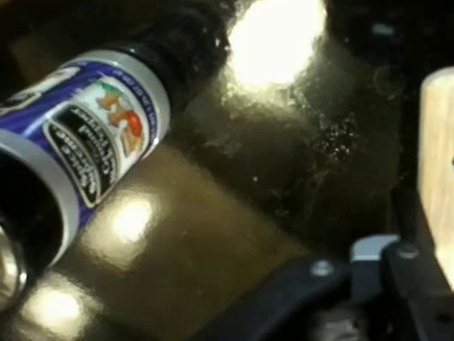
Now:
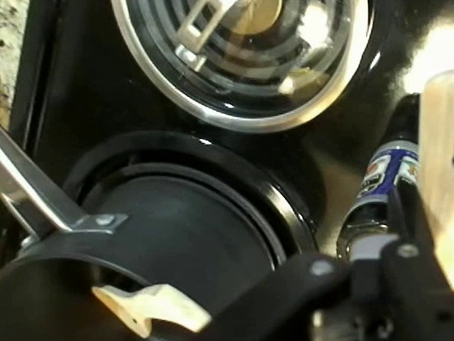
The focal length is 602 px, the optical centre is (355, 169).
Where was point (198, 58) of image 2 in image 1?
out of view
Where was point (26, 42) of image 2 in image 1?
out of view
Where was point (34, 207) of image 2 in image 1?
out of view
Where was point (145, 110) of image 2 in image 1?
out of view
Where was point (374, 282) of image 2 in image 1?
on the gripper
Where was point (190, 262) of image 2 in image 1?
out of view
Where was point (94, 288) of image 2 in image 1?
out of view
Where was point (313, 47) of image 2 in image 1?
out of view
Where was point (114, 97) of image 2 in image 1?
out of view
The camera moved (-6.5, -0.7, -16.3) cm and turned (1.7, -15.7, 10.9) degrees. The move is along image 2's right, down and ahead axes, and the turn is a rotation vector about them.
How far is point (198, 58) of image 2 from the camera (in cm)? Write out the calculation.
Match in image 1: out of view, so can't triangulate
Estimated depth ~ 39.2 cm
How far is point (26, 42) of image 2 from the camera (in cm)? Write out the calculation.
Match in image 1: out of view, so can't triangulate
Estimated depth ~ 43.5 cm
